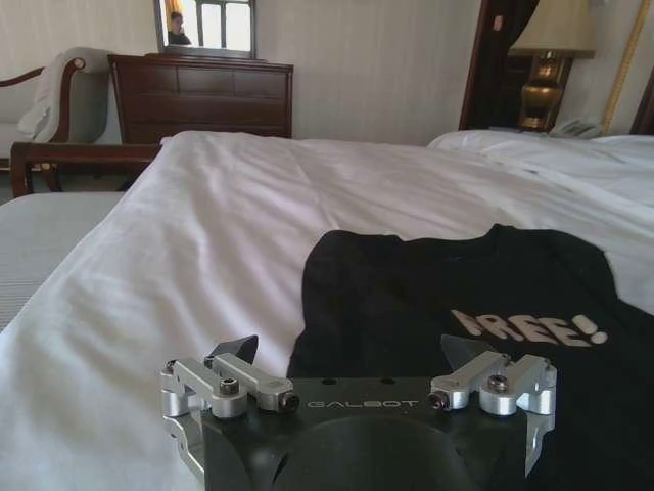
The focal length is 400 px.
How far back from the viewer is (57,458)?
0.25 metres

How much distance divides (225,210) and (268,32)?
109.15 inches

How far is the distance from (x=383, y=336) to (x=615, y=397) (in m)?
0.21

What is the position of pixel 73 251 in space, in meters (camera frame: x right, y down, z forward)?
(-0.374, 0.000, 0.584)

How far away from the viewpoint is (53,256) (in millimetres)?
888

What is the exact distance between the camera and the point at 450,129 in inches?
140.86

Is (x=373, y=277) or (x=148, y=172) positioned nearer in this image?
(x=373, y=277)

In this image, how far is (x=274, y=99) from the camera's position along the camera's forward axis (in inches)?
108.74

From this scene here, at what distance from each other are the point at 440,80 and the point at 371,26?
2.436 ft

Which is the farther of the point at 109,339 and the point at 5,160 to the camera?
the point at 5,160

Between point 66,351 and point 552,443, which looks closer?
point 552,443

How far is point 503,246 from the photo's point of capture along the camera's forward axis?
595 mm

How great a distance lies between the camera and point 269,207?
2.394 feet

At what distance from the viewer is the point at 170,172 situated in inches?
36.70

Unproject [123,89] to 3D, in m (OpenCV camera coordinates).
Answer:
(-1.308, -1.027, 2.542)

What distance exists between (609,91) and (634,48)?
0.676 ft

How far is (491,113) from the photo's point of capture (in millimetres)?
3394
